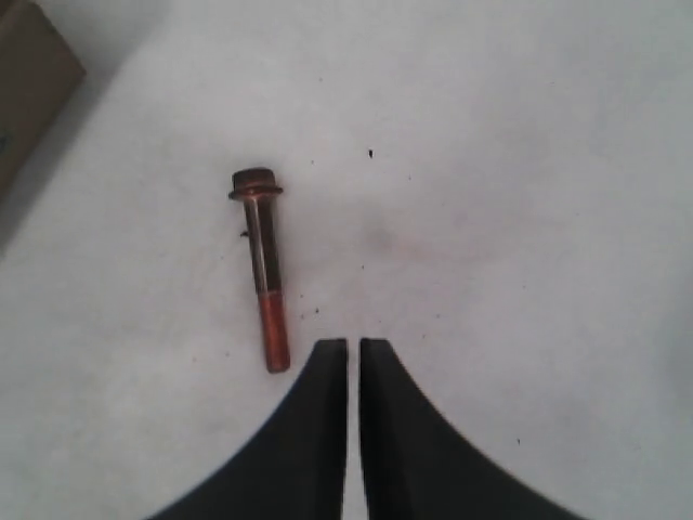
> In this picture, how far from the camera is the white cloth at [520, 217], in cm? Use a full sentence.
The camera is separated from the white cloth at [520, 217] by 24.1 cm.
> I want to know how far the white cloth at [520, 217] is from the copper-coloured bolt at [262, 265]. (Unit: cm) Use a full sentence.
Taking depth into account, the white cloth at [520, 217] and the copper-coloured bolt at [262, 265] are 11.7 cm apart.
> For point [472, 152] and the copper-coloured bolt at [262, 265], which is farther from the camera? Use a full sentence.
When point [472, 152] and the copper-coloured bolt at [262, 265] are compared by camera distance, the farther is point [472, 152].
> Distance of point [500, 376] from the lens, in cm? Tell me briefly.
Point [500, 376] lies at roughly 22.8 cm from the camera.
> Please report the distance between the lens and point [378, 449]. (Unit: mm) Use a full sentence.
From the viewpoint of this photo, point [378, 449] is 83 mm away.
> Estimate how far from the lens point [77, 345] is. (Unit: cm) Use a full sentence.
Seen from the camera, point [77, 345] lies at a depth of 19.5 cm.
